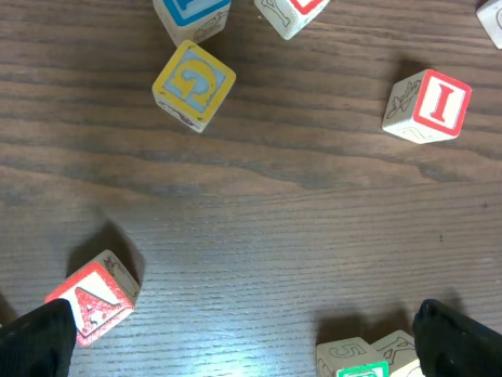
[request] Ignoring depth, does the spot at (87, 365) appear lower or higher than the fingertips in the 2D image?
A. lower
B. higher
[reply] A. lower
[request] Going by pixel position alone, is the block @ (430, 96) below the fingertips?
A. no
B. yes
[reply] A. no
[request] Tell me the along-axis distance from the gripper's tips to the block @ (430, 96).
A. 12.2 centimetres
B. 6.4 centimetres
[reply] A. 12.2 centimetres
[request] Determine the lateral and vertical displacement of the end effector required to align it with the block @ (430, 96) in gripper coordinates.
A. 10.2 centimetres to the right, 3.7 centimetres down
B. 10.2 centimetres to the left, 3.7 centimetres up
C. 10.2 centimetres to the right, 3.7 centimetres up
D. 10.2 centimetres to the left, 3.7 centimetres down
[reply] C. 10.2 centimetres to the right, 3.7 centimetres up
